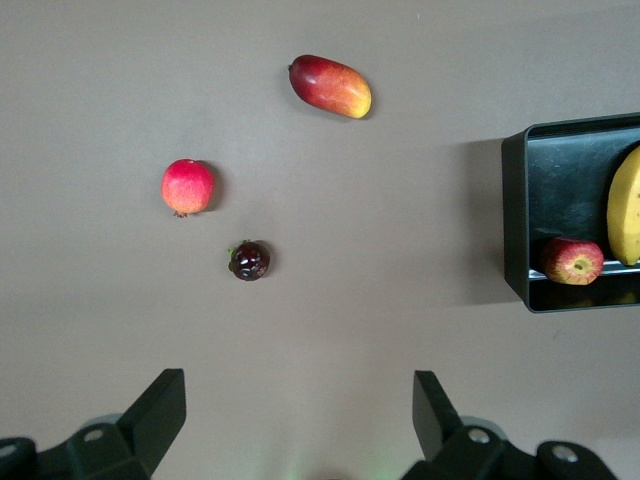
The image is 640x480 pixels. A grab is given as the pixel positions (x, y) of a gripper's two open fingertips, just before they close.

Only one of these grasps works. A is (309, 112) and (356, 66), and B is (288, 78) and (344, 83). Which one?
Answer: A

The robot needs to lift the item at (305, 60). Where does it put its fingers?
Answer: [[321, 117], [338, 56]]

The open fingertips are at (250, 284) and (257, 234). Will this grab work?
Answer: Yes

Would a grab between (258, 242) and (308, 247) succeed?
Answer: No

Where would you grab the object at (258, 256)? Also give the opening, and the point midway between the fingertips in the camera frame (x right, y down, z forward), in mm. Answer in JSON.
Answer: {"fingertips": [[234, 241], [269, 277]], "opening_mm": 78, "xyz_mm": [-112, 24, 608]}

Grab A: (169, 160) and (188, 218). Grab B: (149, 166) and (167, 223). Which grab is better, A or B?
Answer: A

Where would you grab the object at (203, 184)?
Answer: [[183, 155], [195, 216]]

